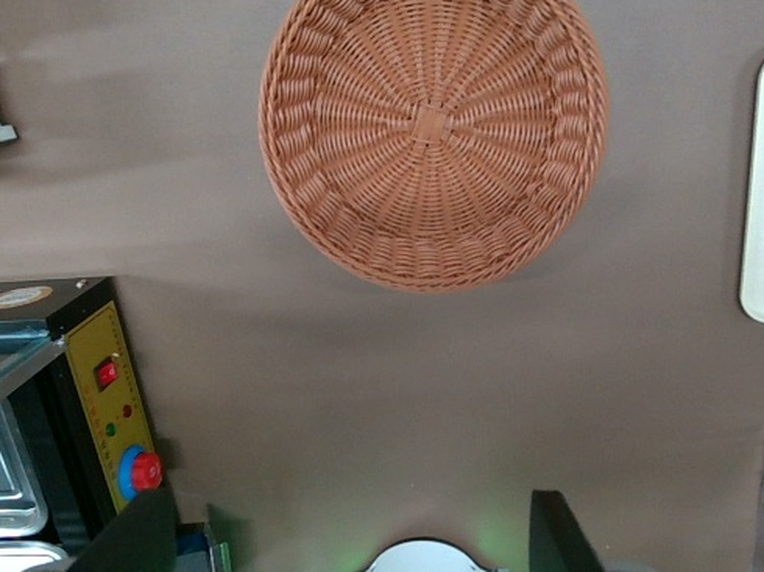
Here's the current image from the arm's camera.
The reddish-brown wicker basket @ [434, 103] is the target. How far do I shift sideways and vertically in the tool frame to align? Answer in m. 0.043 metres to the right, 0.168 metres up
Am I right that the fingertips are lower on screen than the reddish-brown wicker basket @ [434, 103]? yes
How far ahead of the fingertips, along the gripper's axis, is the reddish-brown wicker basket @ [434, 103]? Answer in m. 0.411 metres
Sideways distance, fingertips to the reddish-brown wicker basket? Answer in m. 0.043 metres to the right
